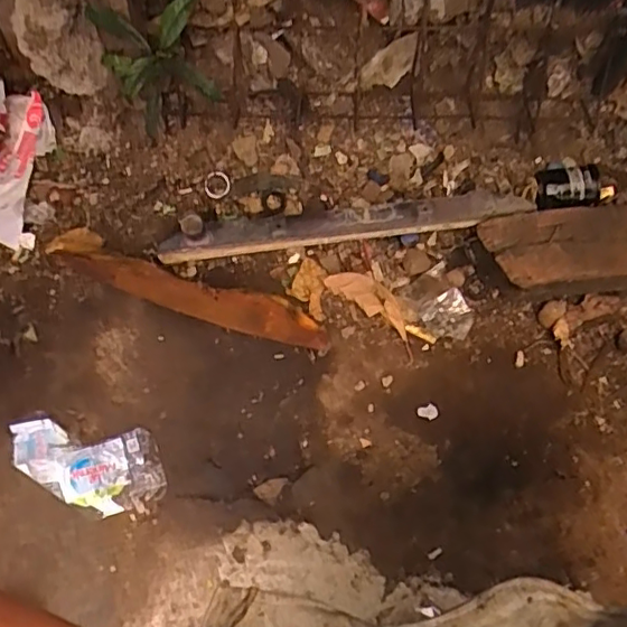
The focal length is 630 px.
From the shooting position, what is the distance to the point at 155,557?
847 millimetres

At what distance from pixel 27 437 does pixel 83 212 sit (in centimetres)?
35.3

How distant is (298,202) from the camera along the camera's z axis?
0.99 m

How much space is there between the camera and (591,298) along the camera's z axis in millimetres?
969

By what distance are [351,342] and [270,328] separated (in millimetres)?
124

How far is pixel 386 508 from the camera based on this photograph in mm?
878

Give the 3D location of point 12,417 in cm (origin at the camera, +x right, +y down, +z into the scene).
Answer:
(-42.6, 14.7, 89.1)

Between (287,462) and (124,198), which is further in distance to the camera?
(124,198)

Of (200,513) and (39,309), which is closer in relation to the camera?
(200,513)

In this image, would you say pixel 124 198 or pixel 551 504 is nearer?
pixel 551 504

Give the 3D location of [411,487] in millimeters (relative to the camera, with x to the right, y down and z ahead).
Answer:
(138, 246, 888)

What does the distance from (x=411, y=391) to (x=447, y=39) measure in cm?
53.4

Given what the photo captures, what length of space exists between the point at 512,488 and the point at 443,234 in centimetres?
39.3

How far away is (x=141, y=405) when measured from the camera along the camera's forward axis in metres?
0.92

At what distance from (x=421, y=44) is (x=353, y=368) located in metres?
0.50

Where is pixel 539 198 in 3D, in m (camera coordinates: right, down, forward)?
(0.337, -0.171, 0.938)

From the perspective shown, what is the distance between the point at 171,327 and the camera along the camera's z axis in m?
0.94

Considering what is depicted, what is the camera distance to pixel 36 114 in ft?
3.38

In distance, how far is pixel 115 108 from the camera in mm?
1005

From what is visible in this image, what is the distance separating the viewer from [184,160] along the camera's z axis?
98.4 cm

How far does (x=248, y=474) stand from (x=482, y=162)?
602 mm
